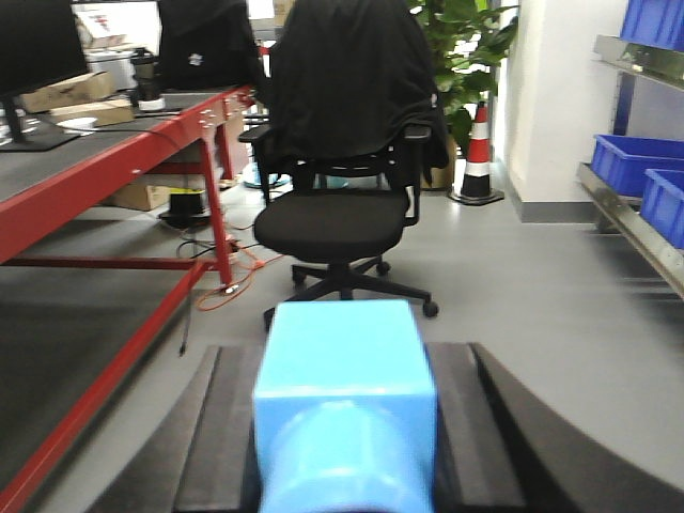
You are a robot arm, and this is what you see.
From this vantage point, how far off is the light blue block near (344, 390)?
Roughly 0.08 m.
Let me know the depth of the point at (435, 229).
Roughly 2.62 m.
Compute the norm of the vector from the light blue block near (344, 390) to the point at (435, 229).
Roughly 2.58 m.
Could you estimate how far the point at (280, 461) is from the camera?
Roughly 0.08 m.
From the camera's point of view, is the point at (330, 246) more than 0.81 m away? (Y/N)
Y.
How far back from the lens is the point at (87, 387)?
Roughly 1.69 m.
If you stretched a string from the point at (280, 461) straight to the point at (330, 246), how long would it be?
Roughly 1.53 m.
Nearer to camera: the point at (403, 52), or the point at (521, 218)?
The point at (403, 52).
